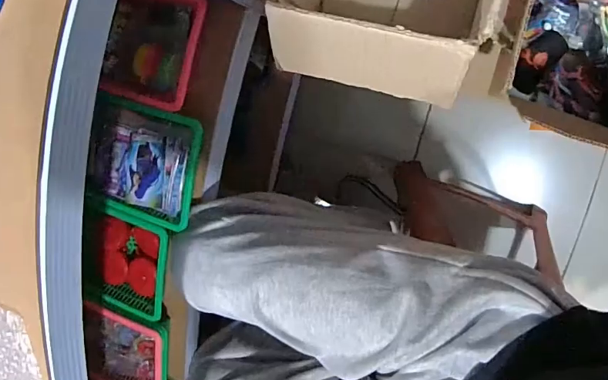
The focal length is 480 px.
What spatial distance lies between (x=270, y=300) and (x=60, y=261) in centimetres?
22.5

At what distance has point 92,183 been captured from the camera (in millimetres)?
584

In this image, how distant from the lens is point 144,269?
2.009 ft

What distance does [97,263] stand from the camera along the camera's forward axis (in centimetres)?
60.4

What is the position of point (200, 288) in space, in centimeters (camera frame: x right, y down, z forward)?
(-11.7, 10.6, 50.8)

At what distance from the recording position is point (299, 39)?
0.450 m

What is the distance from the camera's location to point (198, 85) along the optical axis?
0.540 m

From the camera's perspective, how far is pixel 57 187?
0.993 ft

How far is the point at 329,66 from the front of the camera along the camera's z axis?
0.472 meters

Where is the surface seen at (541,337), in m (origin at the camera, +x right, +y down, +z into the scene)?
(0.200, 0.135, 0.364)

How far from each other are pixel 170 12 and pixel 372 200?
0.588m

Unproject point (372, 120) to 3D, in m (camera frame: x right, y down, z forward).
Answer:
(0.133, -0.136, 0.925)

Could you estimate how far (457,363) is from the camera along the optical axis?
40.9 centimetres

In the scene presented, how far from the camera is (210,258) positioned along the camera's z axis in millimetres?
501

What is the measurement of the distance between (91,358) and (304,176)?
0.544 m
